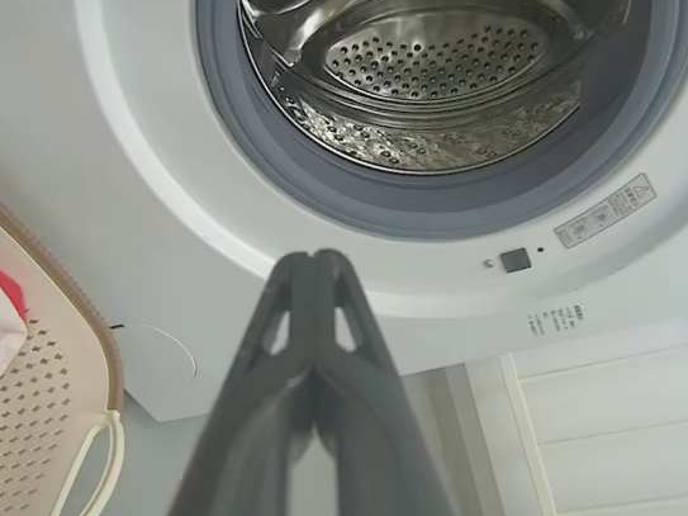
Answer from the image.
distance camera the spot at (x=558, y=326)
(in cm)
56.3 cm
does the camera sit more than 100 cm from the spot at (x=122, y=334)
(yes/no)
no
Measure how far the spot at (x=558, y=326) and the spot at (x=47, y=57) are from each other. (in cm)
47.3 cm
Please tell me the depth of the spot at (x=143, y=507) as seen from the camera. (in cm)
72.9 cm
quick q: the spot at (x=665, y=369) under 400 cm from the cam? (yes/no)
yes
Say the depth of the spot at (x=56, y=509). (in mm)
462 mm
